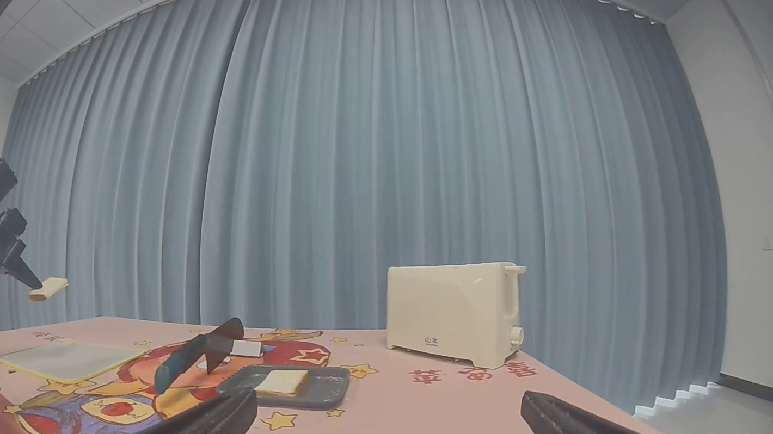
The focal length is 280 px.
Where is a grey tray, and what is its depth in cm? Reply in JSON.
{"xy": [324, 387], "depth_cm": 34.2}
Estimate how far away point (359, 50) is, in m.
1.29
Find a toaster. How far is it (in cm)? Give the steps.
Position in the image: (458, 312)
Opposite edges: (455, 358), (456, 265)
Apparent span = √((456 - 455)² + (358 - 265)²) = 93 px
Real span ≈ 15.0 cm
Distance from the camera = focal length × real span / apparent span = 280 × 15.0 / 93 = 45.2 cm
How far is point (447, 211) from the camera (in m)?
1.27
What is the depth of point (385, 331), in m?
0.69
